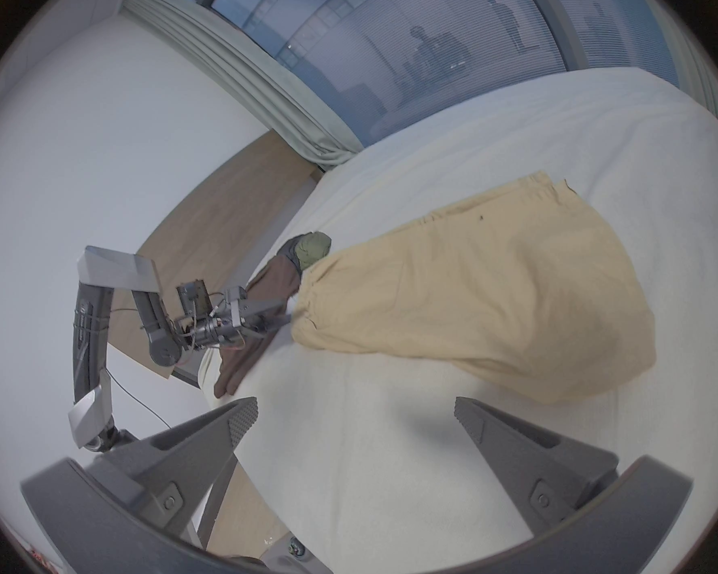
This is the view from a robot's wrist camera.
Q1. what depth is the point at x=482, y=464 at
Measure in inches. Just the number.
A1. 4.8

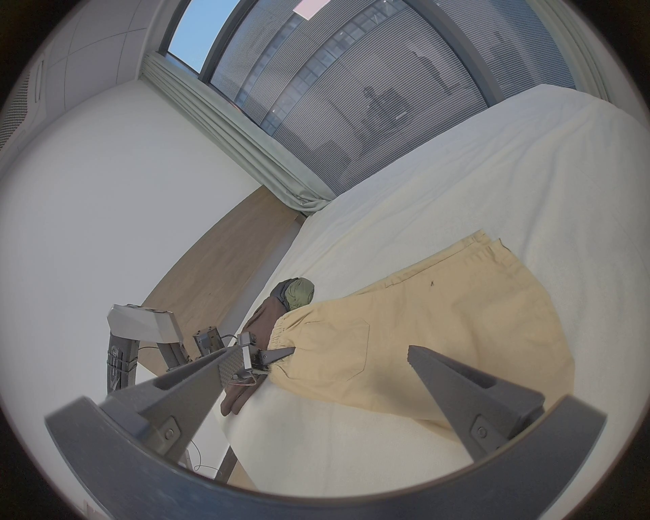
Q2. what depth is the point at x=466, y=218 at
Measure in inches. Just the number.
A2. 11.7

